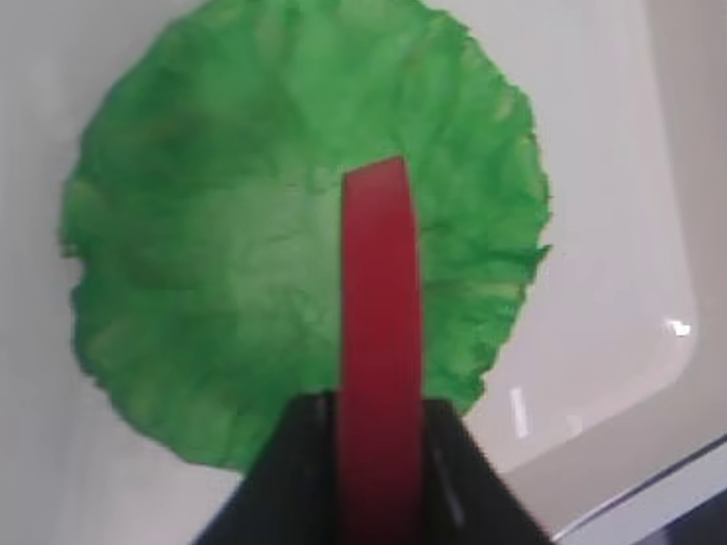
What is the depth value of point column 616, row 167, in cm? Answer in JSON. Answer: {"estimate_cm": 28.2}
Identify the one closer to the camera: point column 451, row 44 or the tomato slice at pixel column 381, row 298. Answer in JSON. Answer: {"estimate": "tomato slice at pixel column 381, row 298"}
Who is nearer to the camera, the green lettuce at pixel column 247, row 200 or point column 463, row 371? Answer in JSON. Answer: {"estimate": "green lettuce at pixel column 247, row 200"}
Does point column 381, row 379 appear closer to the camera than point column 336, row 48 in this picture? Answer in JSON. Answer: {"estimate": true}
